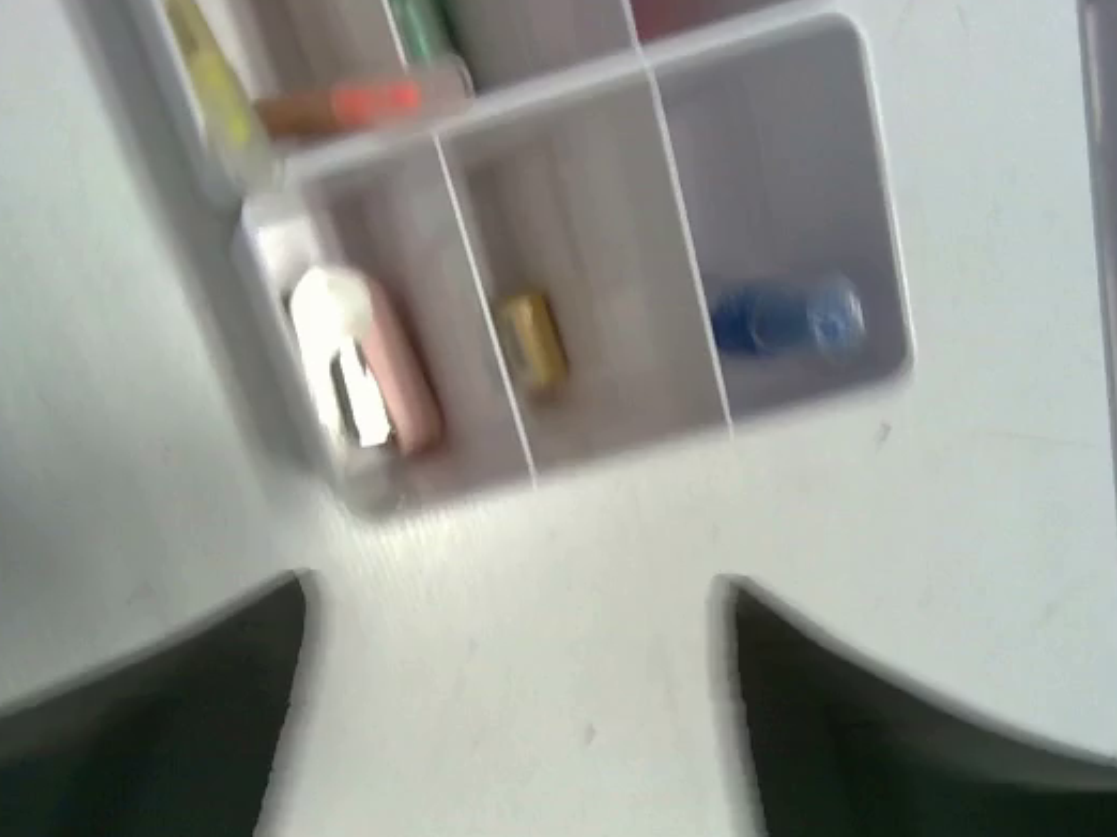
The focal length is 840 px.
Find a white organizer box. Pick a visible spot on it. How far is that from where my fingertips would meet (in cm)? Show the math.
Where the fingertips would meet: pixel (514, 590), depth ~ 14.9 cm
White organizer box: pixel (632, 135), depth ~ 21.6 cm
Ahead = object depth - fingertip depth = 21.6 - 14.9 = 6.7 cm
Right of the fingertips ~ 2.7 cm
Down from the fingertips ~ -11.0 cm
Total distance = sqrt(ahead**2 + right**2 + down**2) = sqrt(6.7**2 + 2.7**2 + (-11.0)**2) = 13.2 cm
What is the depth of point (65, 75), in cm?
24.7
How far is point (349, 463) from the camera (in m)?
0.296
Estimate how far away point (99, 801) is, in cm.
7.4
